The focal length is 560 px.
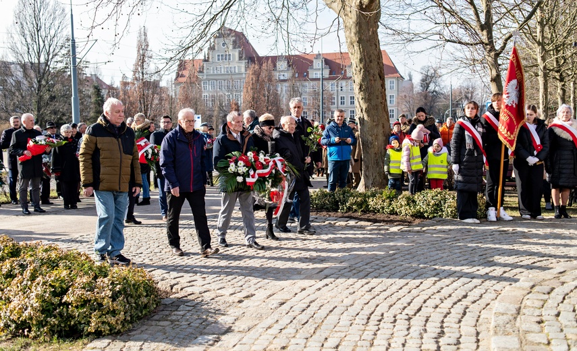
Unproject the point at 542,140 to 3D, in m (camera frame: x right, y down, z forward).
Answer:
(5.04, -0.70, 11.16)

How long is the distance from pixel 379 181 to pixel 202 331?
8.07m

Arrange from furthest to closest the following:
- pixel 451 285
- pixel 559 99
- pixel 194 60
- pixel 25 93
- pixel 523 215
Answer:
pixel 25 93 → pixel 559 99 → pixel 194 60 → pixel 523 215 → pixel 451 285

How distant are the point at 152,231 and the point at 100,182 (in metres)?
3.02

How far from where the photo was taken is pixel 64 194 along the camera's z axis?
13289 millimetres

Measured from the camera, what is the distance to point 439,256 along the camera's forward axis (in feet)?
25.3

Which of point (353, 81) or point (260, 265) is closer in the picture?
point (260, 265)

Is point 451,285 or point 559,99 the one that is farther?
point 559,99

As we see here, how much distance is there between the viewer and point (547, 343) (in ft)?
14.7

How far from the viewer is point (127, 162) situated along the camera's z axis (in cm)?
751

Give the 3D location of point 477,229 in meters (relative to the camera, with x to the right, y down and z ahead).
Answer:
(3.27, 0.94, 9.71)

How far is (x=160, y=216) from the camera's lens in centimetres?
1198

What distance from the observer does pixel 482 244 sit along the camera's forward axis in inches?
333

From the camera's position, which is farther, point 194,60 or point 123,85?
point 123,85

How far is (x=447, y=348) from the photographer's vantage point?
445cm

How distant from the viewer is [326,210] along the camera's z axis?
1186 cm

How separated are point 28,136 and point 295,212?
645 cm

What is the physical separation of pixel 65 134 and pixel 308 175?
6937 millimetres

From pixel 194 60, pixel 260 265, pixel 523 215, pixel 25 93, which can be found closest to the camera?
pixel 260 265

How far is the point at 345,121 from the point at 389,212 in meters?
3.52

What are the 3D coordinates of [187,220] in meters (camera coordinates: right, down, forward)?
(-2.05, 0.91, 11.38)

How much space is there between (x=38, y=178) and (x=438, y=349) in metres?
10.7

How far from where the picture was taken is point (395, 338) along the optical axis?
4.67 metres
